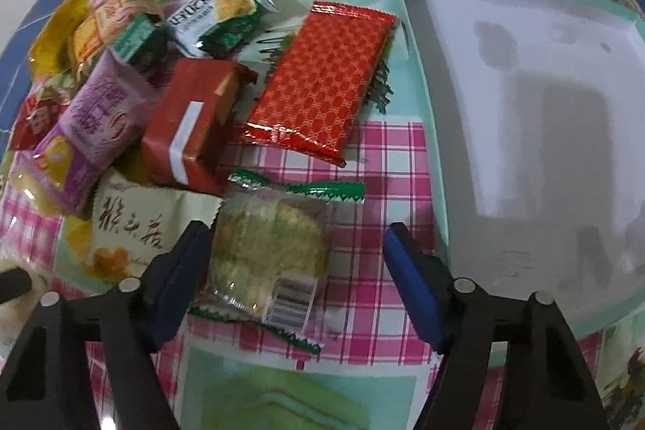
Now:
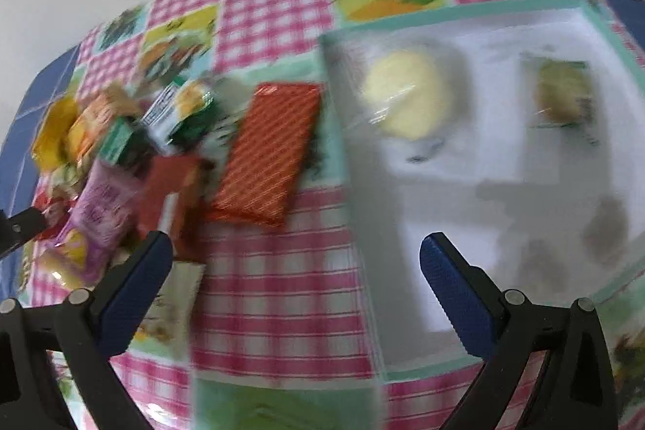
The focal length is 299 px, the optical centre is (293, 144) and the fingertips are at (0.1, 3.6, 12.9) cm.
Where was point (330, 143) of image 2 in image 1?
[397, 77]
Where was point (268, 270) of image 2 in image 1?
[310, 214]
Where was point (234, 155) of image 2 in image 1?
[279, 70]
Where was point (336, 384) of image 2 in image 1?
[375, 369]
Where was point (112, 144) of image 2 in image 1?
[128, 40]
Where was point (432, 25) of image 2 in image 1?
out of view
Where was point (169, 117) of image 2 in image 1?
[203, 19]
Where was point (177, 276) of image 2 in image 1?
[185, 209]
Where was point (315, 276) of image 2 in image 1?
[371, 230]
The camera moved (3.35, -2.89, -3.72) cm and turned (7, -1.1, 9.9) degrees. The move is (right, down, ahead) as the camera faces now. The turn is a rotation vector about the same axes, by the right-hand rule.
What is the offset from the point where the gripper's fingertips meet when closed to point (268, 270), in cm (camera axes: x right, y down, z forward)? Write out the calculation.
In image 1: (310, 214)
Lens distortion: small
Corrected for the turn = (310, 214) rotated by (-7, 1.1, -9.9) degrees = (332, 249)
Shift in x = 332 - 268 = 64 px
Pixels from centre = 332 - 293 = 39 px
Depth = (focal length · move right - pixels from centre · move ahead) / shift = (299 · 3.35 - 39 · (-3.72)) / 64 = (1001.65 - (-145.08)) / 64 = 1146.73 / 64 = 17.9 cm
Right of the camera ≈ -1.6 cm
Down from the camera ≈ 8.0 cm
Offset = (right, down, depth) - fingertips = (-1.6, 8.0, 17.9) - (0.1, 3.6, 12.9) = (-1.7, 4.4, 5.0) cm
Would closing now pinch that exact spot? no
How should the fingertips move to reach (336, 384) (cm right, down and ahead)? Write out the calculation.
In image 1: (375, 369)
Lens distortion: too large to triangulate
Depth ≈ 12.7 cm
Right of the camera ≈ 2.4 cm
Down from the camera ≈ 13.5 cm
Offset = (right, down, depth) - fingertips = (2.4, 13.5, 12.7) - (0.1, 3.6, 12.9) = (2.3, 9.9, -0.2) cm
Would closing now pinch that exact spot? no
